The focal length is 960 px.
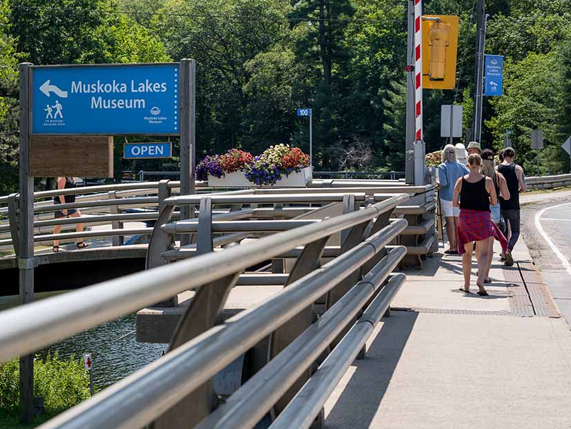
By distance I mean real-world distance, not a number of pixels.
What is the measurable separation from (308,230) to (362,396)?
6.73 ft

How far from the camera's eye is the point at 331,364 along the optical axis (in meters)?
4.37

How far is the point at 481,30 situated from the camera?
104 ft

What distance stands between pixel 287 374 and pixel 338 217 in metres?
1.49

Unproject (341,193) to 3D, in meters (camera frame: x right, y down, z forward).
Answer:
(0.62, -0.23, 10.65)

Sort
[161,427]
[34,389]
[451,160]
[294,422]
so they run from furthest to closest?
[34,389]
[451,160]
[294,422]
[161,427]

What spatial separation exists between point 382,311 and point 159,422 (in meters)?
3.79

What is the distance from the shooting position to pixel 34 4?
62.4 meters

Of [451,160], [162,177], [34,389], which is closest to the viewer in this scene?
[451,160]

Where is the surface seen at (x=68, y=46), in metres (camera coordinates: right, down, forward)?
(-14.40, -11.13, 63.42)

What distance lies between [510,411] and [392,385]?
2.64 ft

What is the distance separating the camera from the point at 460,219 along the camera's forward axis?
10.7 m

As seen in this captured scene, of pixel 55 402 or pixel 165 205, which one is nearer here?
pixel 165 205

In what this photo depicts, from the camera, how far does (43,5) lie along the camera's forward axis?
205 ft

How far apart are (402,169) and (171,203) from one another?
6981 centimetres

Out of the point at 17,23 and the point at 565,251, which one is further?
the point at 17,23

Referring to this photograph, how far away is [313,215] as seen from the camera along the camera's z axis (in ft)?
31.3

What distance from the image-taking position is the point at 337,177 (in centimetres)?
6707

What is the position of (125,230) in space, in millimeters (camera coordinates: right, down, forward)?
(-2530, 247, 15121)

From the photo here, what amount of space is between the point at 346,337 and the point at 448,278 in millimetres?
7275

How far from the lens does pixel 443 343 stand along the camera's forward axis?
718 centimetres

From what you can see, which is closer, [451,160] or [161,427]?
[161,427]

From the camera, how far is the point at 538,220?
26.7 m
